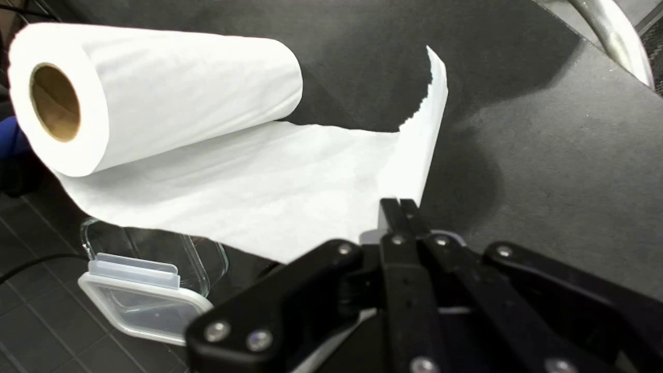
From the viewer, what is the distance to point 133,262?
1.370ft

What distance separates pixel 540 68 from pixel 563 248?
0.483 ft

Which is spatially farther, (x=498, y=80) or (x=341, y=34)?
(x=341, y=34)

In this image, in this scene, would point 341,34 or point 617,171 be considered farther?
point 341,34

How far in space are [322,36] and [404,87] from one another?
0.09 m

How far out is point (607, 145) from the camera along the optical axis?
28.0 centimetres

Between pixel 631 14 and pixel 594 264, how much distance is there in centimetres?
94.7

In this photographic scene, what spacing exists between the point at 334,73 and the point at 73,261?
470 millimetres

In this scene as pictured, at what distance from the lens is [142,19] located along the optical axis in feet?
1.34

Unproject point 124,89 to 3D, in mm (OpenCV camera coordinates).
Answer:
(-93, -44, 171)

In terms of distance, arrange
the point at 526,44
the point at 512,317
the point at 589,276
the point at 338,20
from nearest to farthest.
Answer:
1. the point at 512,317
2. the point at 589,276
3. the point at 526,44
4. the point at 338,20

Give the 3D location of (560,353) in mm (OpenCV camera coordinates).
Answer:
(43, 32, 72)

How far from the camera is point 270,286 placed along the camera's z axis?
0.332 feet

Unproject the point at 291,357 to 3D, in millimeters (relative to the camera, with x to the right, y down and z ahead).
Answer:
(-10, 42, 92)

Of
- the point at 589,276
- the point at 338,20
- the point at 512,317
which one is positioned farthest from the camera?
the point at 338,20

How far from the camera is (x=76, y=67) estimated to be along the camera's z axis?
16.1 centimetres

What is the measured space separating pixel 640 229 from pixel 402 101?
20.7 cm

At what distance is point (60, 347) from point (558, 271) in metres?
0.60

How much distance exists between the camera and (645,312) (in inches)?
3.70

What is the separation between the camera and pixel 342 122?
35.4cm

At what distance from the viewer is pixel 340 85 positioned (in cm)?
34.5

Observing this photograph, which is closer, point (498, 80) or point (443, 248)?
point (443, 248)

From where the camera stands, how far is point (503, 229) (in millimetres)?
328
